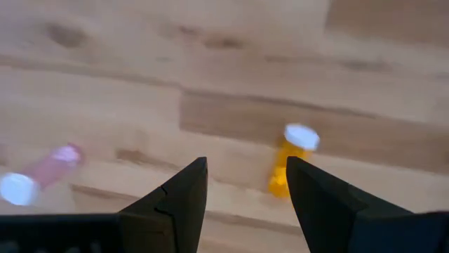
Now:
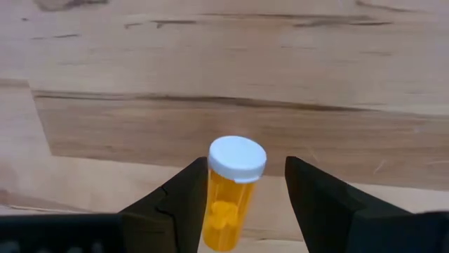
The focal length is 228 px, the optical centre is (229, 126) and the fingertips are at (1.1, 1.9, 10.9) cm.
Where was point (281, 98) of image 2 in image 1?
[333, 105]
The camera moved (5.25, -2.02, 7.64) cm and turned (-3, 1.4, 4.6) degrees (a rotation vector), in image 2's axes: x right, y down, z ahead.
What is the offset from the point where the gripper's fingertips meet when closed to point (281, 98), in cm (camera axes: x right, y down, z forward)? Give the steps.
Same point in image 1: (333, 105)
Lens distortion: small
Without the rotation = (333, 105) rotated by (3, -1.4, -4.6) degrees = (325, 85)
Parallax in x = 325 − 281 = 44 px
Pixels from centre = 325 − 229 = 96 px
Depth = (focal length × move right − pixels from centre × move ahead) ÷ parallax = (228 × 5.25 − 96 × 7.64) ÷ 44 = (1197 − 733.44) ÷ 44 = 463.56 ÷ 44 = 10.5 cm
Right of the camera = (x − centre x) × depth ÷ focal length = (281 − 229) × 10.5 ÷ 228 = 2.4 cm
Down from the camera = (y − centre y) × depth ÷ focal length = (98 − 126) × 10.5 ÷ 228 = -1.3 cm
From the fingertips = (right, down, depth) − fingertips = (2.4, -1.3, 10.5) − (1.1, 1.9, 10.9) = (1.3, -3.2, -0.4) cm
If I closed now, would that point be between the fingertips? no
